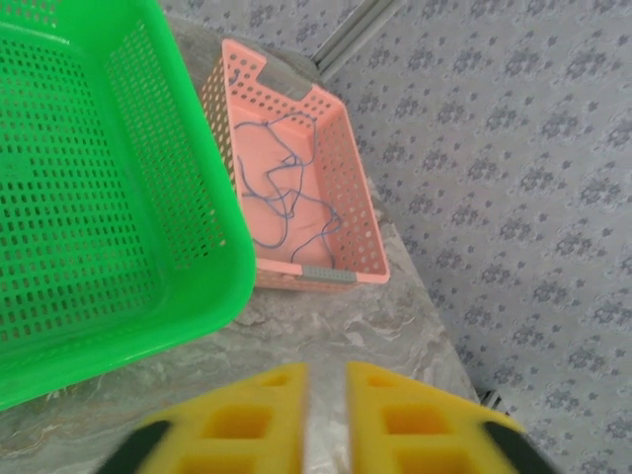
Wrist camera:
<question>Can you tell how far the pink basket located at (360, 197) is from the camera, in inches?</question>
<answer>20.7 inches.</answer>
<question>What's the depth to the point at (4, 313), in inches?</question>
<answer>It's roughly 10.7 inches from the lens.</answer>
<question>Check whether the distance from the camera to the point at (233, 257) exceeds 7.8 inches.</question>
<answer>yes</answer>
<question>Of the two, the point at (54, 160) and the point at (578, 328), which one is farther back?</question>
<answer>That would be the point at (578, 328).</answer>
<question>Between the pink basket located at (360, 197) and the point at (233, 257), how far is it, in inches?</question>
<answer>Around 9.9 inches, point to point.</answer>
<question>What is the direct line distance between the point at (4, 313) and the point at (31, 301), in inches?</question>
<answer>Around 0.8 inches.</answer>
<question>How far is it from the point at (266, 60) over to the point at (54, 160), in inches?</question>
<answer>~10.8 inches</answer>
